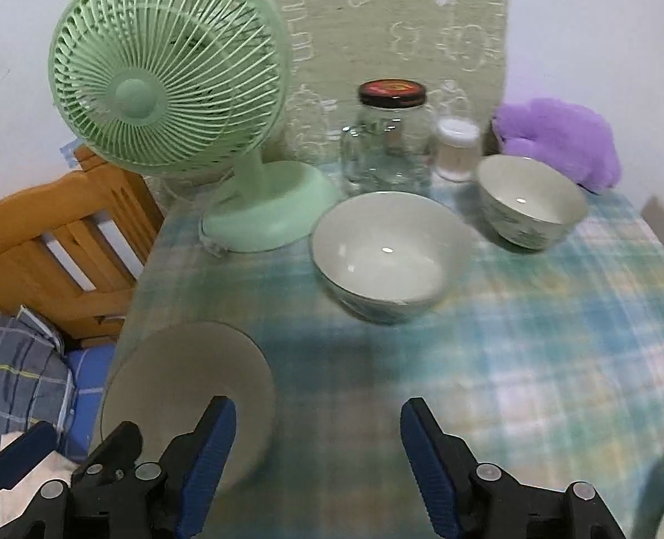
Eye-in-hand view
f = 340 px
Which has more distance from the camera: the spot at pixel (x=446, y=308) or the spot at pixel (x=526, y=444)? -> spot at pixel (x=446, y=308)
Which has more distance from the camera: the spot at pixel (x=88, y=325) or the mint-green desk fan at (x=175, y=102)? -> spot at pixel (x=88, y=325)
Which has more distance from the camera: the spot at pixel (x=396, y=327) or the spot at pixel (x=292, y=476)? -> spot at pixel (x=396, y=327)
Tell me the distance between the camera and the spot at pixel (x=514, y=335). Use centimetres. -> 26.4
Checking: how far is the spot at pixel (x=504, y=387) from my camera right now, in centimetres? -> 23.4
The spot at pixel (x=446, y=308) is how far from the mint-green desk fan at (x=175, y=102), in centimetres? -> 27.4
